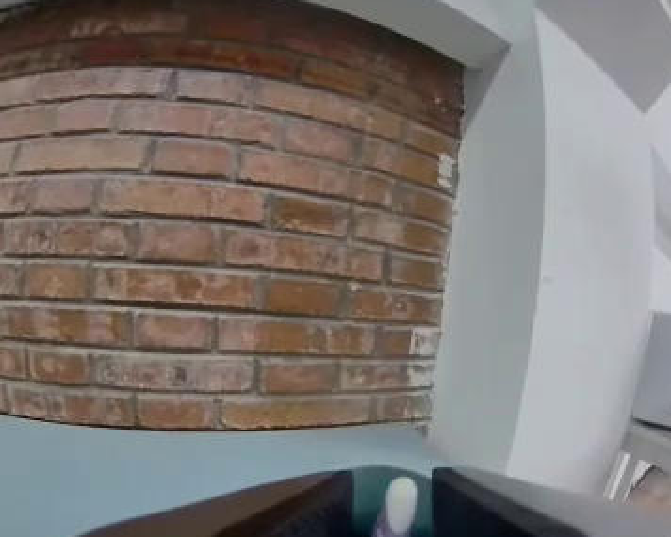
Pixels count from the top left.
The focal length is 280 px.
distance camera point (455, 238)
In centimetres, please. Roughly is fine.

about 47 cm

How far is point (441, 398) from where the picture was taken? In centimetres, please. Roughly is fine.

about 42 cm

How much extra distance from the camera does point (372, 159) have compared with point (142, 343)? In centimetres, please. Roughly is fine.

about 10 cm

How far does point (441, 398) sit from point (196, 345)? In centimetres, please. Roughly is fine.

about 39 cm

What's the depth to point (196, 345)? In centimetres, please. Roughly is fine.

about 36 cm

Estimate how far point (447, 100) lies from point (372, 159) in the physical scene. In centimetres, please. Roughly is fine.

about 21 cm

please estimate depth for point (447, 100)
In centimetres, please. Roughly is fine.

about 48 cm

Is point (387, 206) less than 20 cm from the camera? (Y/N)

N

